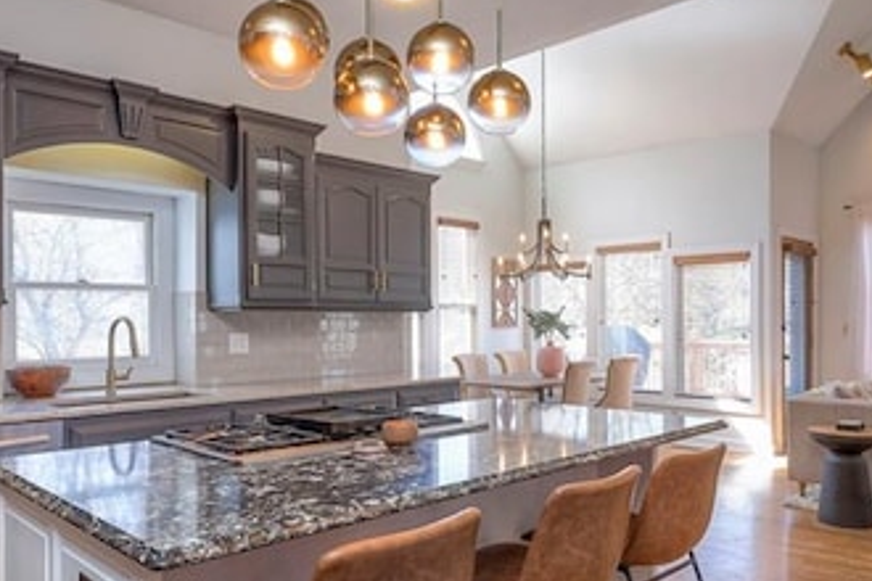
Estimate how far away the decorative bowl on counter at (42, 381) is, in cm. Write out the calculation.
Edge pixels: (6, 378), (69, 378)
Physical span ~ 29.7 cm
Span in the image = 69 - 6 = 63 px
Focal length ~ 750 px
Depth = focal length * physical span / span in the image = 750 * 29.7 / 63 = 353.6 cm
